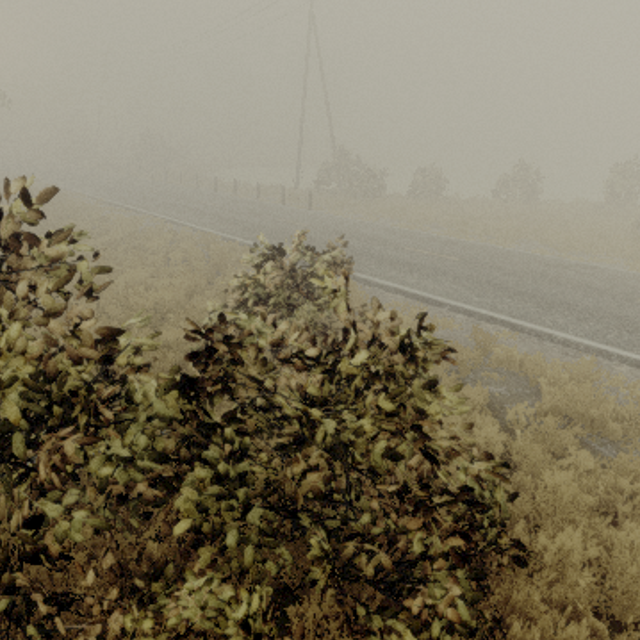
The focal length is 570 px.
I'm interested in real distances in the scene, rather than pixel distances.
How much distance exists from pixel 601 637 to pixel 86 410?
4805 millimetres

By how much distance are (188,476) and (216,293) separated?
1010 cm

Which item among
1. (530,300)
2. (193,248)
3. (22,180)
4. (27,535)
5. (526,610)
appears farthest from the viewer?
(193,248)

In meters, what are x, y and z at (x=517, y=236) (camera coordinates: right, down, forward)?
(7.57, -3.22, 23.40)

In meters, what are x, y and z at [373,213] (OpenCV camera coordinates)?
(2.57, -5.43, 30.00)

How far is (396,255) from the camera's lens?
732 inches

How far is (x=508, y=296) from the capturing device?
14.6 metres

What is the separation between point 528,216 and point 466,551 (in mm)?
24648

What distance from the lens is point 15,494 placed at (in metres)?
3.22

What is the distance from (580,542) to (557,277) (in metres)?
12.1

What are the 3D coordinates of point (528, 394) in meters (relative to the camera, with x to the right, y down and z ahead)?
(3.35, 1.24, 9.69)

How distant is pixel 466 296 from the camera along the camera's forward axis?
14547 mm

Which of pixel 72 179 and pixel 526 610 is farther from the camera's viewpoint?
pixel 72 179

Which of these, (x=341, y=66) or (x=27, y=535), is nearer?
(x=27, y=535)

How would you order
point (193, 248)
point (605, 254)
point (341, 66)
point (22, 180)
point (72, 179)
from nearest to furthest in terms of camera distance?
point (22, 180), point (193, 248), point (605, 254), point (72, 179), point (341, 66)

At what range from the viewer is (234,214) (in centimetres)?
2616

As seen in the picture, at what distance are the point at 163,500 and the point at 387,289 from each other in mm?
11737

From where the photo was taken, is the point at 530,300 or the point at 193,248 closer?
the point at 530,300

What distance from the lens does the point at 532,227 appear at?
2454 centimetres
